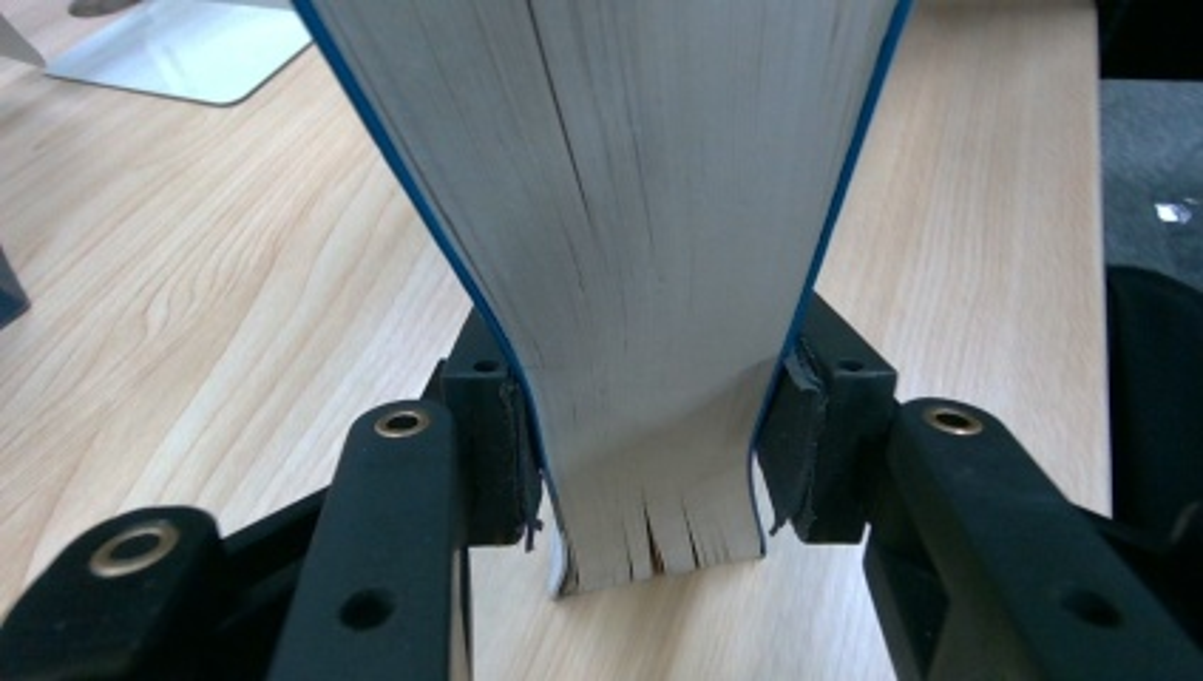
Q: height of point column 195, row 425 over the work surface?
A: Its height is 0.0 cm.
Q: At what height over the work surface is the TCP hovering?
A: The tips are 5.3 cm up.
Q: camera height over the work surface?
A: It's 14.8 cm up.
